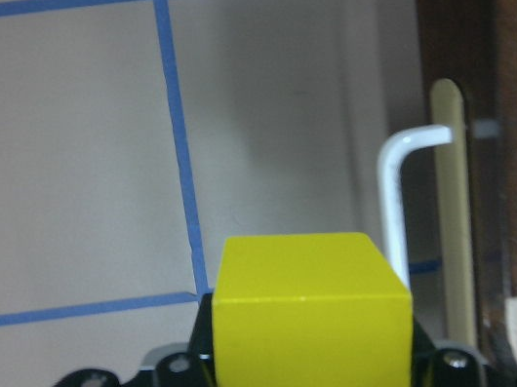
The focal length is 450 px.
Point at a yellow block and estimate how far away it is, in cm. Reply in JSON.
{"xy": [313, 309], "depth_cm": 11.2}
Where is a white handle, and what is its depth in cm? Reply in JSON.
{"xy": [409, 140], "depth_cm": 20.3}
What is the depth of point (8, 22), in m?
0.330
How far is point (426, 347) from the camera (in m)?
0.118
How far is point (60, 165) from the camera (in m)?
0.349
